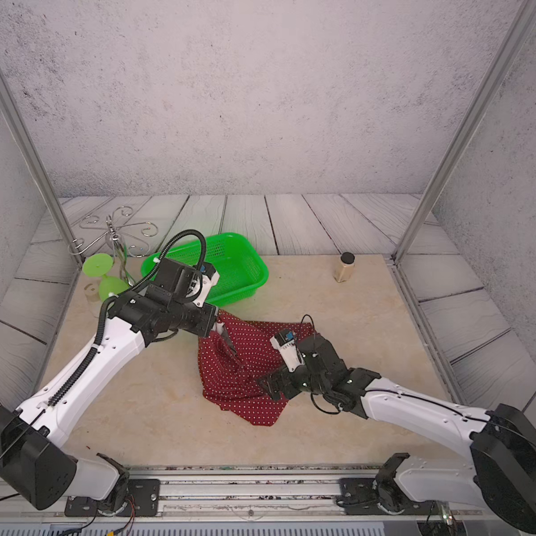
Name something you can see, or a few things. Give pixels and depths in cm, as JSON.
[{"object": "small clear glass cup", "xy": [92, 293], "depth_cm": 99.9}, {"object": "small spice jar black lid", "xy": [342, 274], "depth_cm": 112.4}]
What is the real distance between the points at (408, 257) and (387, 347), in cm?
41.1
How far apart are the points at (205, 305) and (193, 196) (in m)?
0.525
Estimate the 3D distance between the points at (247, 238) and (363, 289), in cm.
43.1
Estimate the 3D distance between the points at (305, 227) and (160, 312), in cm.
78.9
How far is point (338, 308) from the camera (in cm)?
110.9
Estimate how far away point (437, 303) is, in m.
1.062
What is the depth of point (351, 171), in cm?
102.1
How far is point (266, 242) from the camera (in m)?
1.225
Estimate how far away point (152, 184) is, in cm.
105.4
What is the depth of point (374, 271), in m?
1.203
